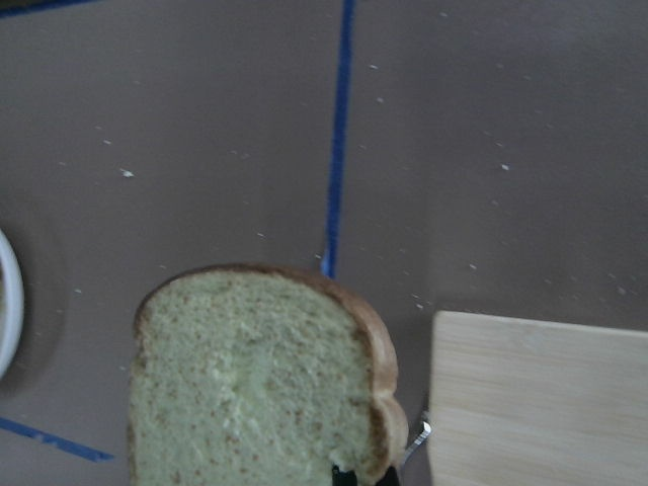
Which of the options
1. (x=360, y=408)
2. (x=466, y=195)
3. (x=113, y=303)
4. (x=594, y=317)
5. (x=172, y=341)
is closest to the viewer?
(x=360, y=408)

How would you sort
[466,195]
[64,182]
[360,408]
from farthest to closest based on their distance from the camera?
1. [64,182]
2. [466,195]
3. [360,408]

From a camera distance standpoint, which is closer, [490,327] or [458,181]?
[490,327]

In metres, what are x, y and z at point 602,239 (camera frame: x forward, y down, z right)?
(0.264, -0.001, 0.157)

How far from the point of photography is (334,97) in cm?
32.9

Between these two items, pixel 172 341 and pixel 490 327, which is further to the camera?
pixel 490 327

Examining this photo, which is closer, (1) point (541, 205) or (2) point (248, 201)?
(1) point (541, 205)

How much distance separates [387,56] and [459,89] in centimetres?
5.5

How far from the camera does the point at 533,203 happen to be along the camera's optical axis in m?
0.278

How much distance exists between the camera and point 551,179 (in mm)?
275

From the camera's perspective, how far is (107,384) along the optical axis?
39.7cm

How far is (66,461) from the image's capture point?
412 mm

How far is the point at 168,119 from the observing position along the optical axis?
0.385 m

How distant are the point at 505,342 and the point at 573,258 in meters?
0.063

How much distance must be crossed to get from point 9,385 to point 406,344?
15.26 inches

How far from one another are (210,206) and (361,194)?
4.87 inches

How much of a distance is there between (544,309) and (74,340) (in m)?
0.380

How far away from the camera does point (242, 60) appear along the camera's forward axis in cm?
36.0

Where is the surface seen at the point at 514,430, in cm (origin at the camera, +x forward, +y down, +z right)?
(25.9, 10.5, 10.5)

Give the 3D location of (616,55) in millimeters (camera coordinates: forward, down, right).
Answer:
(265, -106, 166)

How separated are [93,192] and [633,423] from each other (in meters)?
0.425

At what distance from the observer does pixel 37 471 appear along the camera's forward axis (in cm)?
42.5

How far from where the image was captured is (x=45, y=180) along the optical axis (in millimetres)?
437
